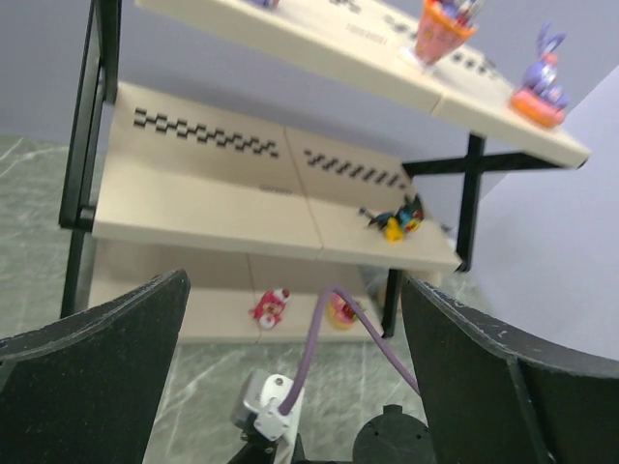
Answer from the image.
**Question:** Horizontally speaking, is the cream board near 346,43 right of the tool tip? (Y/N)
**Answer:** Y.

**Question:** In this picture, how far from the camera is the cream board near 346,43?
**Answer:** Around 28.2 cm.

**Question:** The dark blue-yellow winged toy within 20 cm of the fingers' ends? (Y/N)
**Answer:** N.

